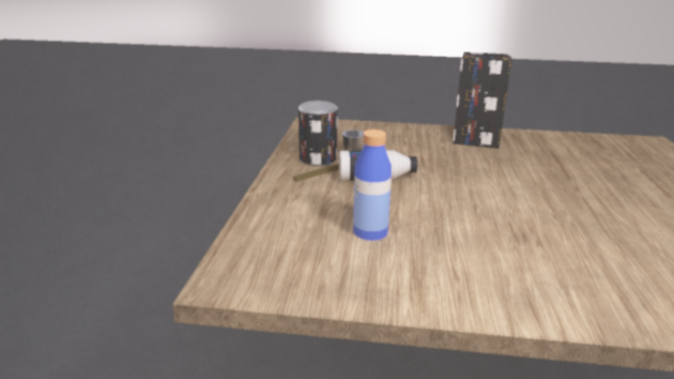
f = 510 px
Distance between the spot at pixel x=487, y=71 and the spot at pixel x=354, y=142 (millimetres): 302
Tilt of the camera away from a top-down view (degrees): 64
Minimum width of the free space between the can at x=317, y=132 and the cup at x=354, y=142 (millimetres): 16
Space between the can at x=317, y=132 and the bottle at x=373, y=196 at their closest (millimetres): 219
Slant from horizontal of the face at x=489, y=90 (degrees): 90
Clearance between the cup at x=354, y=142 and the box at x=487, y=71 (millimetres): 201
